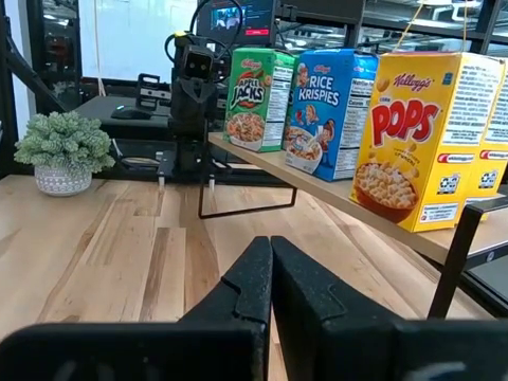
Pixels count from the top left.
Would the NumPy slice img[:, img.shape[1] // 2:] include the box at [336, 70]?

yes

To get the box at [336, 70] centred in the shot as soon as possible, should the camera turn right or left?

right

